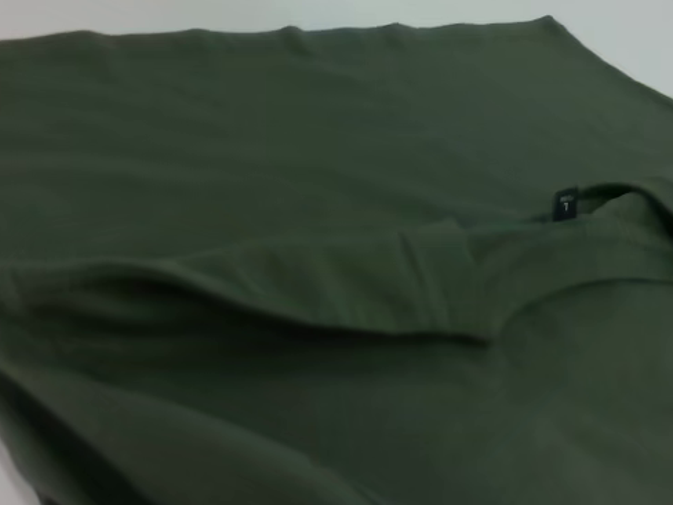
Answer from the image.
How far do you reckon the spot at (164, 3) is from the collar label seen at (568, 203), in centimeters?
28.6cm
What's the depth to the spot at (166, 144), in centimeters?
40.9cm
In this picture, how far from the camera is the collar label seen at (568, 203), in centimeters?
45.6cm
